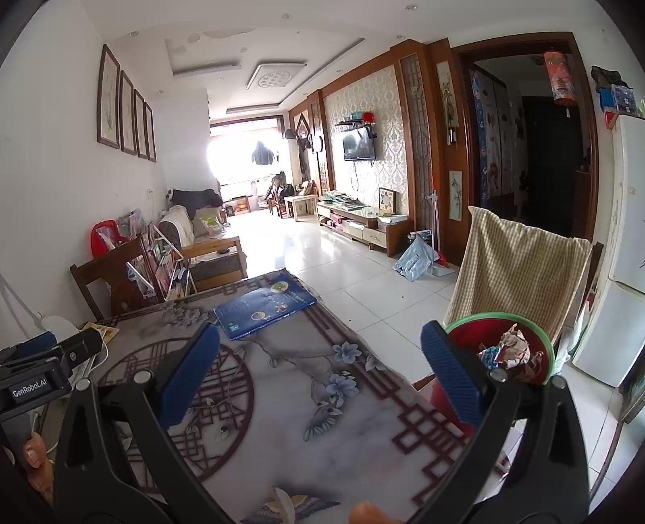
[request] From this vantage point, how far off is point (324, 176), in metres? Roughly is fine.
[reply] About 4.29 metres.
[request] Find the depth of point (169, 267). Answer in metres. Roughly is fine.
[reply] 1.50 metres, roughly.
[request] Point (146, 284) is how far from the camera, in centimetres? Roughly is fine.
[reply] It's about 101 centimetres away.
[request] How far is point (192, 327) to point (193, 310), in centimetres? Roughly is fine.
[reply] Around 9 centimetres.
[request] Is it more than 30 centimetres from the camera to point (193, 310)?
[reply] yes
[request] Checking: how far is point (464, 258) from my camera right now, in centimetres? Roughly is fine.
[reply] Point (464, 258) sits about 65 centimetres away.
